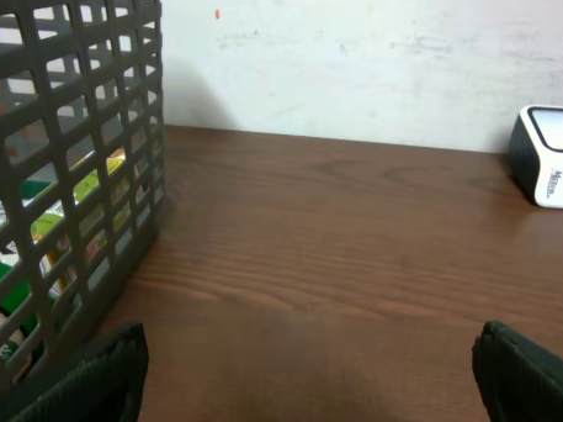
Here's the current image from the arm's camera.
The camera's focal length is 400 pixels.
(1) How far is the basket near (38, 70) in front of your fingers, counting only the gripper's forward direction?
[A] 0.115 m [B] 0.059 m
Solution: A
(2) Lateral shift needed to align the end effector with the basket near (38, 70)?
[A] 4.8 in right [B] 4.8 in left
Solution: B
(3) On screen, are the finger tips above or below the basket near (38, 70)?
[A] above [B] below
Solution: B
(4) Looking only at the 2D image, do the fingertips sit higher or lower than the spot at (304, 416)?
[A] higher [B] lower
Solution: A
